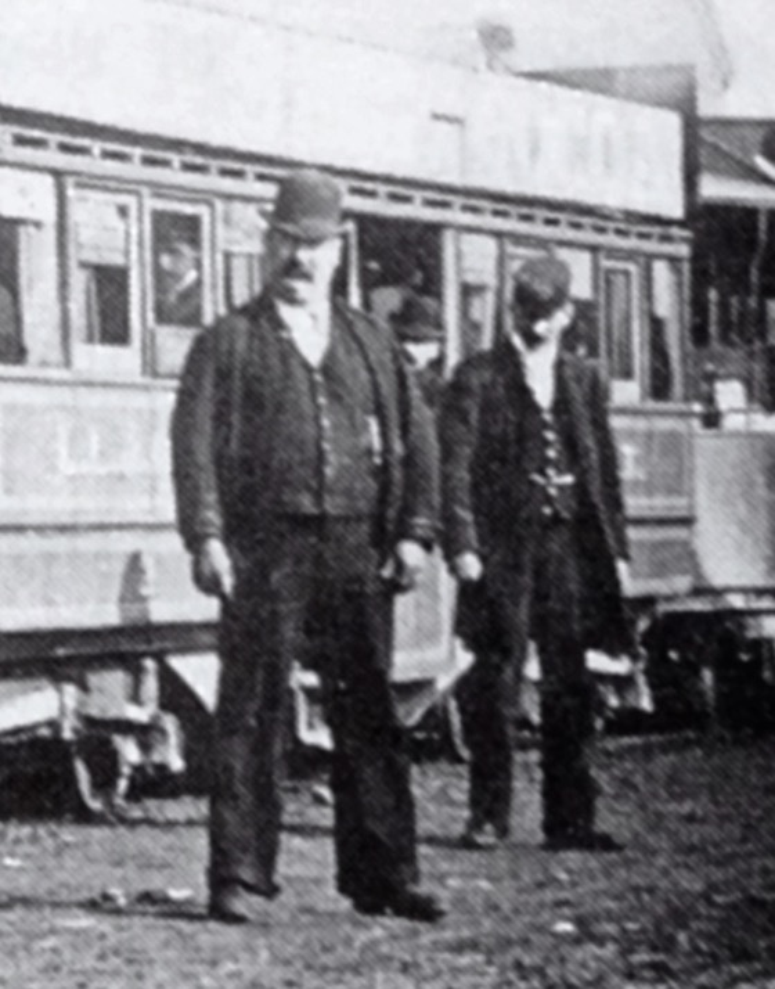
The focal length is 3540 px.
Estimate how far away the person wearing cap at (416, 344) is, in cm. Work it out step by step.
Edges: (410, 293), (434, 411)
Real span ≈ 41.2 cm
Span in the image = √((434 − 410)² + (411 − 293)²) = 120 px
Distance from the camera = focal length × real span ÷ span in the image = 3540 × 41.2 ÷ 120 = 1215.4 cm
